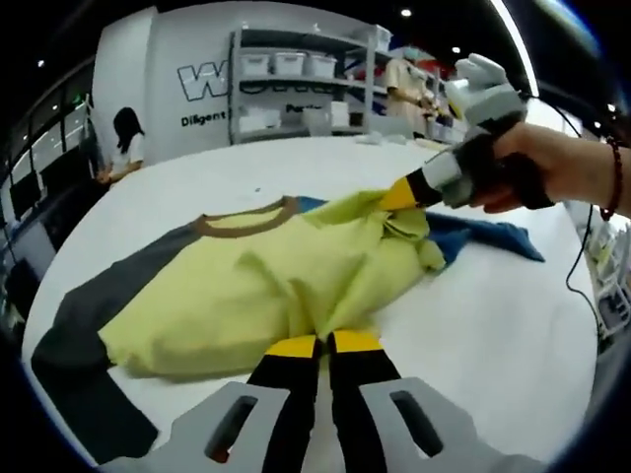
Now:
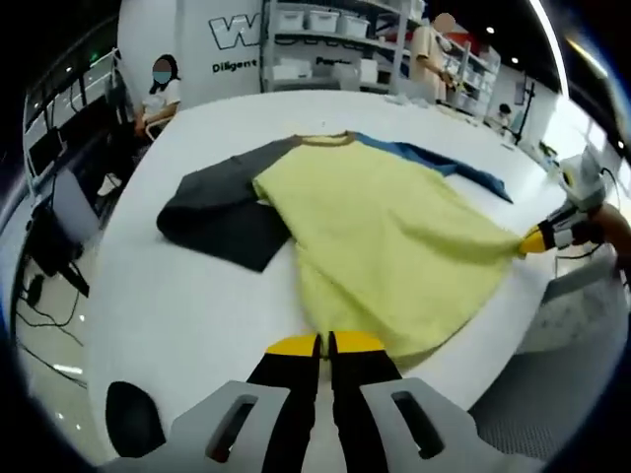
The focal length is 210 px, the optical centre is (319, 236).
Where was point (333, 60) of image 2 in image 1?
[303, 106]
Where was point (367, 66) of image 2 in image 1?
[337, 109]
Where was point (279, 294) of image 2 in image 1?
out of view
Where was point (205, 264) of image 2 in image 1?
out of view
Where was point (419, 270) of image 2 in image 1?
out of view
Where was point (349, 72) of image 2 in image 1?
[319, 117]
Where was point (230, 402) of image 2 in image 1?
on the gripper
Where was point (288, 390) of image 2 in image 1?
on the gripper
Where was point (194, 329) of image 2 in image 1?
out of view
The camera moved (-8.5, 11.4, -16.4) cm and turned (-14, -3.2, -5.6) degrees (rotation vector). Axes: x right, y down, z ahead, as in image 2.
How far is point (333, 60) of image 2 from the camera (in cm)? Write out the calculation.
Match in image 1: (303, 106)
Lens distortion: too large to triangulate
Depth ≈ 205.7 cm
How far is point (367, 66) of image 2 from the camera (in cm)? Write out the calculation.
Match in image 1: (337, 109)
Lens distortion: too large to triangulate
Depth ≈ 181.1 cm
